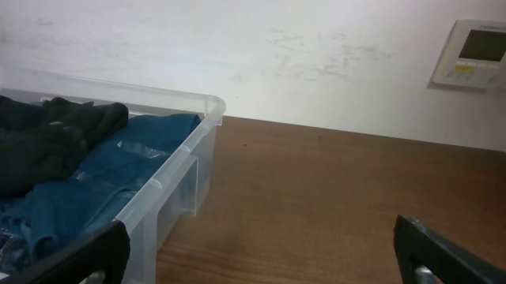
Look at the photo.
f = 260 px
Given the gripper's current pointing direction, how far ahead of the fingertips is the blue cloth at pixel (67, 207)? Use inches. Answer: 3.5
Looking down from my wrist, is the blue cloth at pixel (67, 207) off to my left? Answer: yes
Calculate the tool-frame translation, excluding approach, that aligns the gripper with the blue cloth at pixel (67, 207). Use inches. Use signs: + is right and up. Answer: -5.7, -2.4
